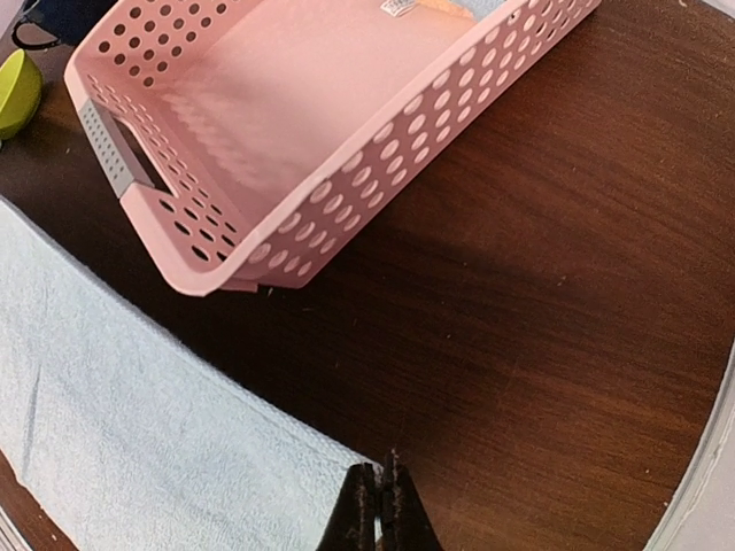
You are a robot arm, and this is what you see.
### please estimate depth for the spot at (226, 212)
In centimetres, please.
19.2cm

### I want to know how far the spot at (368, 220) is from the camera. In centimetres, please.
18.8cm

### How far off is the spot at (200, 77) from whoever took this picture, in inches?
9.2in

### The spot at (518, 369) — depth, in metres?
0.172m

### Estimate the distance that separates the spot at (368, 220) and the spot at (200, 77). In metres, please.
0.172m

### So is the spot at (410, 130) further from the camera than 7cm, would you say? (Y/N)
Y

